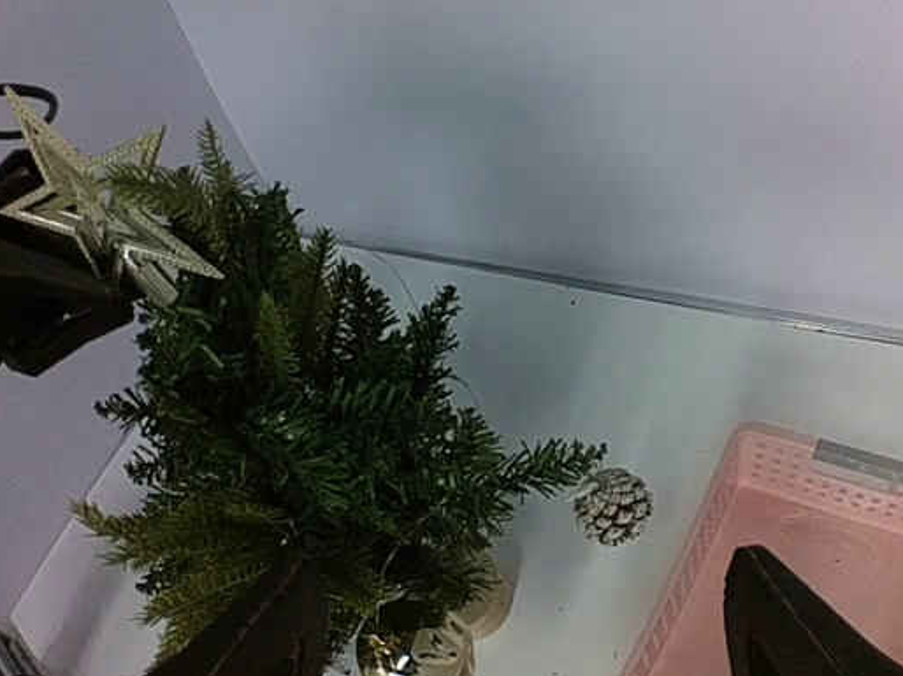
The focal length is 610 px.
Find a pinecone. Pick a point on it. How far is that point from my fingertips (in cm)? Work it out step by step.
Where the fingertips would meet: at (524, 589), depth ≈ 9.3 cm
Pinecone: at (614, 506), depth ≈ 29.5 cm
Forward = object depth - fingertip depth = 29.5 - 9.3 = 20.2 cm
Right of the fingertips ≈ 4.5 cm
Down from the fingertips ≈ 6.4 cm
Total distance = √(forward² + right² + down²) = √(20.2² + 4.5² + 6.4²) = 21.7 cm
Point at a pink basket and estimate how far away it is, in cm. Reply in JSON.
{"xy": [882, 532], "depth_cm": 40.8}
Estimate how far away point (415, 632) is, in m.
0.229
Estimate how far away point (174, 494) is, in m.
0.243
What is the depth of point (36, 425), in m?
0.542
